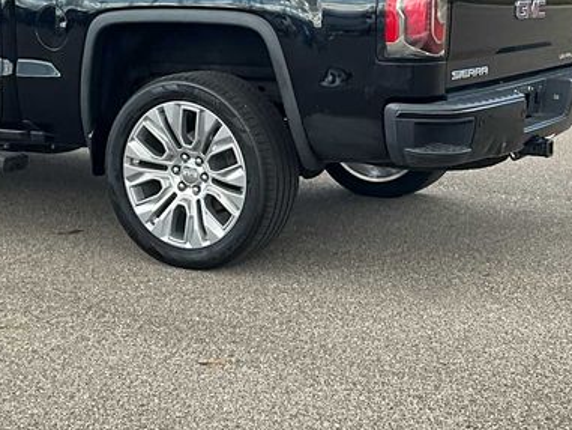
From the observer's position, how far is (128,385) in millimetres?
3658

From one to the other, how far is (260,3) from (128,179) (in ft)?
3.53

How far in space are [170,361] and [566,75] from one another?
2.58 metres

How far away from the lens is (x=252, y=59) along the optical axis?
16.2 ft

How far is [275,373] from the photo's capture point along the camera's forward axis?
373cm

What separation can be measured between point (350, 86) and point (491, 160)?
0.83m

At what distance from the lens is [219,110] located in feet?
15.2

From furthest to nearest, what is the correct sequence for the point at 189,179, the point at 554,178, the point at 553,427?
the point at 554,178 → the point at 189,179 → the point at 553,427

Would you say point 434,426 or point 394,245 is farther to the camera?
point 394,245

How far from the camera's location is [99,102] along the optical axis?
506 centimetres

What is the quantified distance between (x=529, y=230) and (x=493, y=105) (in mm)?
1349

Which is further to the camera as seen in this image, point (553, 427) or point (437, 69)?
point (437, 69)

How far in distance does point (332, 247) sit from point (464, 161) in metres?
1.20

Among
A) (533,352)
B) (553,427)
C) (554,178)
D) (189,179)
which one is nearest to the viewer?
(553,427)

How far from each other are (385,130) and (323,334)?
0.86 m

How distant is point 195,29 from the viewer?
487 centimetres

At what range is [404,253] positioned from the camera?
5.17 m

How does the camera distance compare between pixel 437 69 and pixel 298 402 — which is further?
pixel 437 69

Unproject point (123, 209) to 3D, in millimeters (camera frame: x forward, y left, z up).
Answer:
(4965, 752, 26)

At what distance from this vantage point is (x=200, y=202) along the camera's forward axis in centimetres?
481

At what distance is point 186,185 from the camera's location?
484 centimetres

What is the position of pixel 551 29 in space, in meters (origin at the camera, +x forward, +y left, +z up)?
(5.18, -1.32, 0.92)

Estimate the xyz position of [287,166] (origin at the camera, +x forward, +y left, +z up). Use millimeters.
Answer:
(4677, -7, 216)
